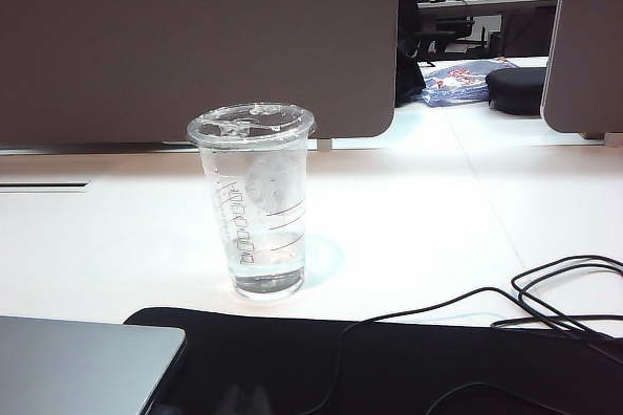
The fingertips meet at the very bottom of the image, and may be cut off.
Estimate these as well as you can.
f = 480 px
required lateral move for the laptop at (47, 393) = Left.
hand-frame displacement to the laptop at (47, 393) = 14.3 cm left / 15.9 cm down / 12.9 cm forward.
